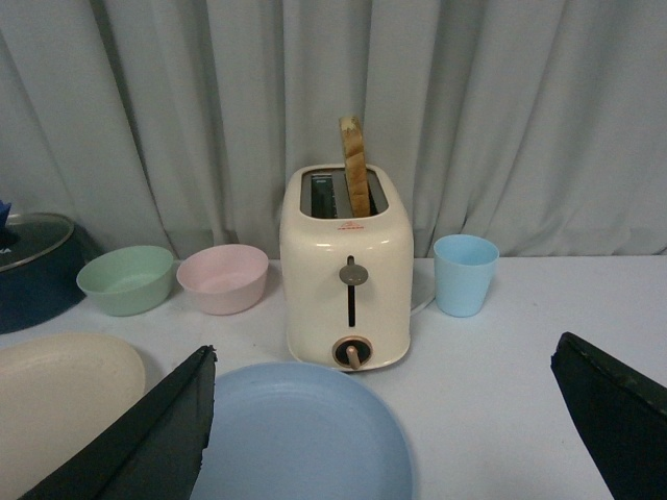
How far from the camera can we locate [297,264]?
371 mm

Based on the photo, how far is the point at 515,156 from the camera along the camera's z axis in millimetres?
523

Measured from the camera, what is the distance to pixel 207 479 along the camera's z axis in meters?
0.333

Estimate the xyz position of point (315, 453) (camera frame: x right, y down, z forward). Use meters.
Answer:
(-0.016, 0.169, 0.350)

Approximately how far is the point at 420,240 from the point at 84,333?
17.68 inches

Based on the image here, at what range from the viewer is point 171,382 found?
8.6 centimetres

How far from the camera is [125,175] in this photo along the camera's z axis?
21.40 inches

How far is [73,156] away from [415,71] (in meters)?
0.432

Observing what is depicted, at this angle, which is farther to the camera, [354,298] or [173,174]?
[173,174]

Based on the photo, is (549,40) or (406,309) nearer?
(406,309)

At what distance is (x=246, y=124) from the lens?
49.7 cm

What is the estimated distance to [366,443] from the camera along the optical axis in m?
0.355

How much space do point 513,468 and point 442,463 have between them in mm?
59

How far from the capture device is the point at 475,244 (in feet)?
1.725

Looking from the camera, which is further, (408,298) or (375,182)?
(375,182)

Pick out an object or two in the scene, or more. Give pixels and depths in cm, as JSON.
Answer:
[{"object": "light blue plate", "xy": [297, 439], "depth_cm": 36.4}, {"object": "cream-beige plate", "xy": [63, 400], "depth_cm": 40.8}]

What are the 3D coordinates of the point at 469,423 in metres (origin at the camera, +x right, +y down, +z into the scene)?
(0.126, 0.157, 0.384)

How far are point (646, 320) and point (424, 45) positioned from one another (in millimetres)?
426
